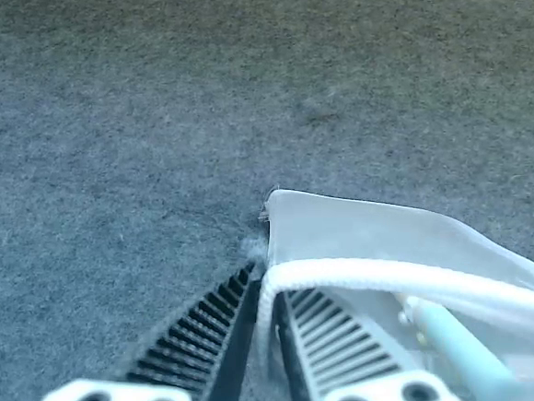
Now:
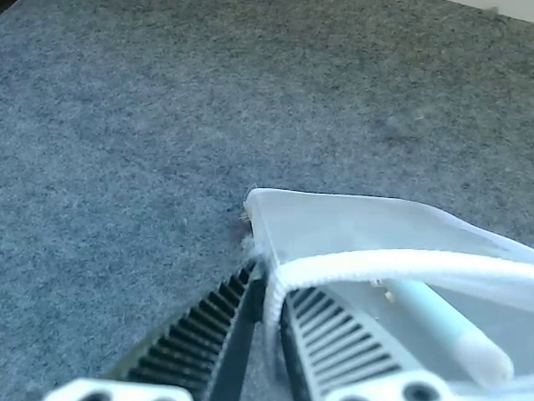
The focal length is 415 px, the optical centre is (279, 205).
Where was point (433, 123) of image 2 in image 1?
[351, 98]
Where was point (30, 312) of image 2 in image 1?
out of view
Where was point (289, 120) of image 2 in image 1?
[212, 118]
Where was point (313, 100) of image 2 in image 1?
[233, 94]
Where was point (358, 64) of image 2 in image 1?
[272, 51]
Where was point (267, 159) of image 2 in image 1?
[195, 160]
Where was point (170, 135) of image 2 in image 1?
[94, 152]
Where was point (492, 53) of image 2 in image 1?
[398, 21]
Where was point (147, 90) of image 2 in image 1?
[64, 111]
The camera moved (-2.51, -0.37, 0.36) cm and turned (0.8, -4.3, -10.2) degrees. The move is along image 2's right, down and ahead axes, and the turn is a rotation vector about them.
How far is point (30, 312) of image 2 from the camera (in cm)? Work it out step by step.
In image 1: out of view, so can't triangulate
Depth ≈ 28.2 cm
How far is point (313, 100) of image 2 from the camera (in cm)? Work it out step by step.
In image 1: (233, 94)
Lens distortion: small
With the camera's turn undone = (233, 94) rotated by (-0.8, 4.3, 10.2) degrees = (284, 97)
Parallax in x = 284 - 313 = -29 px
Pixels from centre = 284 - 279 = 5 px
Depth = (focal length * move right - pixels from centre * move ahead) / parallax = (415 * (-2.51) - 5 * 0.36) / (-29) = (-1041.65 - 1.8) / (-29) = -1043.45 / (-29) = 36.0 cm
